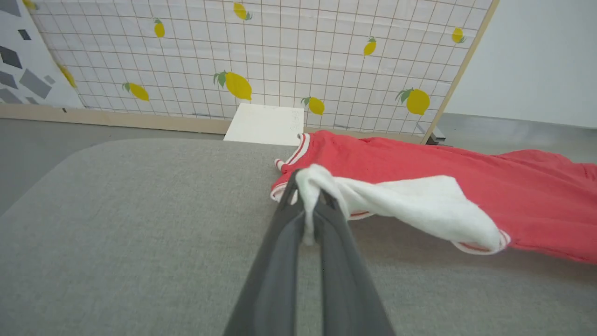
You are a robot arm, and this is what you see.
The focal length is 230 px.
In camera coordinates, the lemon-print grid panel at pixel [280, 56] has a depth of 66.5 centimeters.
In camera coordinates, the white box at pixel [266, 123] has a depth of 70.2 centimeters.
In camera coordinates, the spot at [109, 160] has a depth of 26.4 centimeters.
